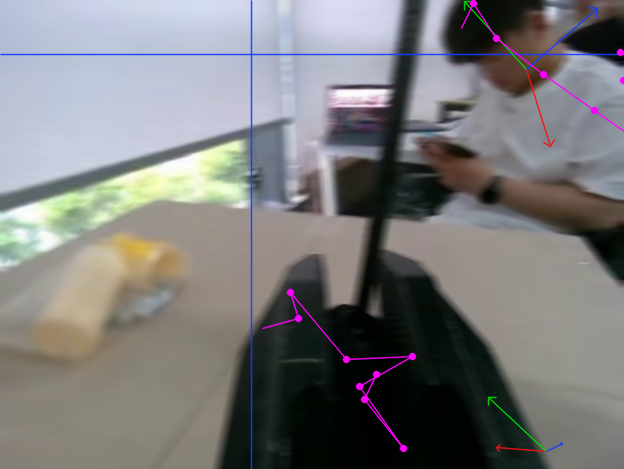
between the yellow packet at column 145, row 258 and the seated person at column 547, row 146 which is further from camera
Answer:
Looks like the seated person.
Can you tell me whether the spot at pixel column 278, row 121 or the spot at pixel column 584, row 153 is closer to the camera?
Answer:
The spot at pixel column 584, row 153 is nearer the lens.
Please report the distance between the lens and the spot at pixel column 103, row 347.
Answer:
Approximately 368 mm.
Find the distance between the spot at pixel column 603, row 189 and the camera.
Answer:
It's about 759 mm away.
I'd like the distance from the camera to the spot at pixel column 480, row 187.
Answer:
Approximately 806 mm.
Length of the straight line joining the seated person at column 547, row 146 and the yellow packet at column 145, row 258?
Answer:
I'd say 830 mm.
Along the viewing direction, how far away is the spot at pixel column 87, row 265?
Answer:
I'd estimate 377 mm.
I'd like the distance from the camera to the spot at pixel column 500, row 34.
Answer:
The depth is 789 mm.
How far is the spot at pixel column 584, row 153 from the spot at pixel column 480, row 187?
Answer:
That's roughly 217 mm.
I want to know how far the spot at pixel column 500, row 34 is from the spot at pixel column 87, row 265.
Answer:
I'd say 864 mm.
